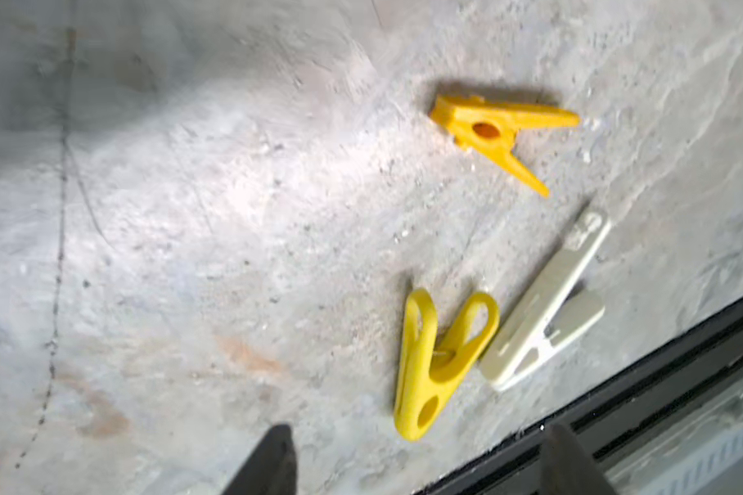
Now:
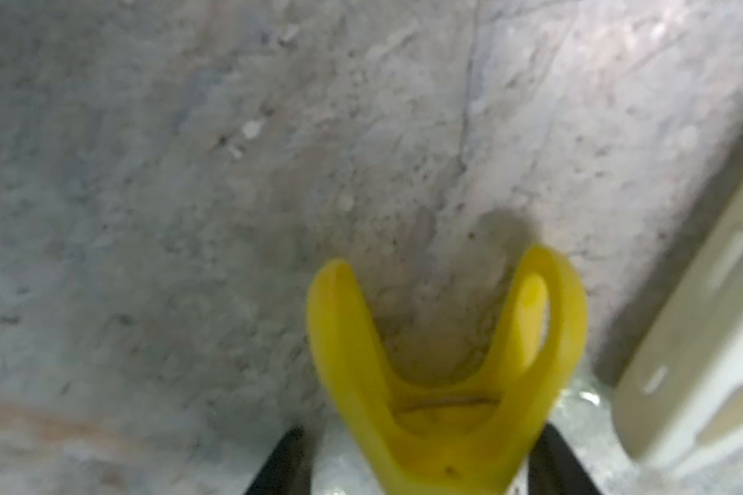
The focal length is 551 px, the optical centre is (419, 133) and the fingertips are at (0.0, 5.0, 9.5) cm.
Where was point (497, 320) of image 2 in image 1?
[453, 322]
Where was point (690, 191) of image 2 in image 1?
[523, 278]
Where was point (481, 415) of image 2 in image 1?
[446, 360]
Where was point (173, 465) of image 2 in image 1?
[297, 388]
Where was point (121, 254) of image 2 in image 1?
[336, 276]
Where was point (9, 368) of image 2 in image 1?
[257, 326]
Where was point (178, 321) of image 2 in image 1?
[341, 309]
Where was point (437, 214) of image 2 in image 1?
[448, 275]
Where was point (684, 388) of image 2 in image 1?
[513, 350]
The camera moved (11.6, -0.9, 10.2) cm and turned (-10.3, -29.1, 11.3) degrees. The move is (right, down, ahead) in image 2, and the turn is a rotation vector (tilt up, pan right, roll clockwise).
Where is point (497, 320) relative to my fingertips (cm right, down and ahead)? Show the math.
Same point in image 1: (453, 322)
Lens distortion: small
With the camera's turn undone = (453, 322) rotated by (10.3, 29.1, -11.3) degrees = (796, 199)
Parallax in x = 796 - 497 = 299 px
Pixels from centre = 796 - 419 = 377 px
Depth = (focal length * move right - pixels from centre * move ahead) / parallax = (551 * 11.6 - 377 * 10.2) / 299 = (6391.6 - 3845.4) / 299 = 2546.2 / 299 = 8.5 cm
Right of the camera ~ 1.2 cm
Down from the camera ~ 2.7 cm
Offset = (right, down, depth) - fingertips = (1.2, 2.7, 8.5) - (0.0, 5.0, 9.5) = (1.2, -2.3, -1.0) cm
Between the fingers? no
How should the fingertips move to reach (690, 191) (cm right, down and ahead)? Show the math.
Same point in image 1: (523, 278)
Lens distortion: small
With the camera's turn undone = (523, 278) rotated by (10.3, 29.1, -11.3) degrees = (893, 139)
Parallax in x = 893 - 690 = 203 px
Pixels from centre = 893 - 419 = 474 px
Depth = (focal length * move right - pixels from centre * move ahead) / parallax = (551 * 11.6 - 474 * 10.2) / 203 = (6391.6 - 4834.8) / 203 = 1556.8 / 203 = 7.7 cm
Right of the camera = (x - centre x) * depth / focal length = (690 - 419) * 7.7 / 551 = 3.8 cm
Down from the camera = (y - centre y) * depth / focal length = (191 - 133) * 7.7 / 551 = 0.8 cm
Offset = (right, down, depth) - fingertips = (3.8, 0.8, 7.7) - (0.0, 5.0, 9.5) = (3.8, -4.2, -1.8) cm
Between the fingers? no
